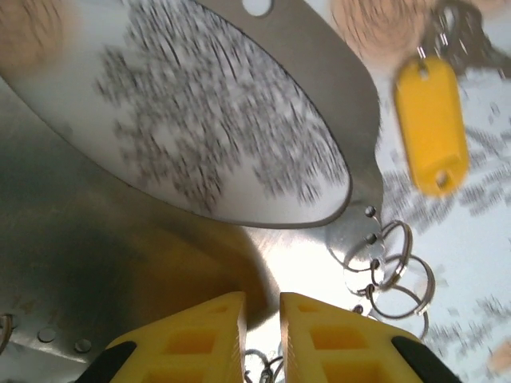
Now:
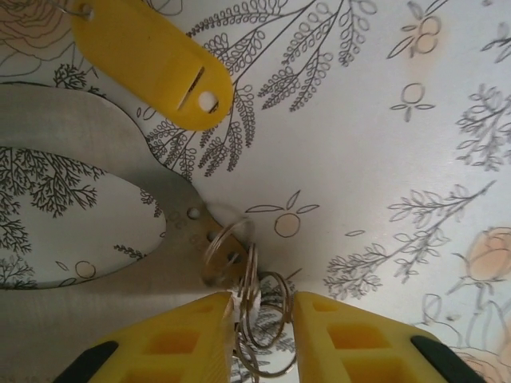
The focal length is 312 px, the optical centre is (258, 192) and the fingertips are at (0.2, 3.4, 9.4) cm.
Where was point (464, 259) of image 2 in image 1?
[491, 355]
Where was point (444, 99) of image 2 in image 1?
out of view
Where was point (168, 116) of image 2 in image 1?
[413, 170]
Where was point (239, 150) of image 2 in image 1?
[432, 222]
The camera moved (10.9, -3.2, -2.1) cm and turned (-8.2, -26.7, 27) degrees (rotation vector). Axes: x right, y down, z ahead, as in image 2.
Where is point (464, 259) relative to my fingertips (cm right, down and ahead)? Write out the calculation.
Match in image 1: (491, 355)
Lens distortion: small
With the camera's turn undone = (491, 355) rotated by (8.2, 26.7, -27) degrees = (953, 148)
Shift in x = 953 - 464 = 489 px
Pixels from centre = 953 - 258 = 695 px
Depth = (focal length × move right - pixels from centre × move ahead) / shift = (312 × 10.9 - 695 × (-2.1)) / 489 = (3400.8 - (-1459.5)) / 489 = 4860.3 / 489 = 9.9 cm
Right of the camera ≈ 6.7 cm
Down from the camera ≈ 2.2 cm
From the fingertips = (right, down, depth) - fingertips = (6.7, 2.2, 9.9) - (0.2, 3.4, 9.4) = (6.5, -1.2, 0.5) cm
Between the fingers? no
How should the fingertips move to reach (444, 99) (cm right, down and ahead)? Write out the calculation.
Match in image 1: out of view, so can't triangulate
Depth by eye ≈ 8.5 cm
Right of the camera = (x - centre x) × depth / focal length = (444 - 258) × 8.5 / 312 = 5.1 cm
Down from the camera = (y - centre y) × depth / focal length = (99 - 192) × 8.5 / 312 = -2.5 cm
From the fingertips = (right, down, depth) - fingertips = (5.1, -2.5, 8.5) - (0.2, 3.4, 9.4) = (4.9, -5.9, -0.9) cm
Between the fingers? no
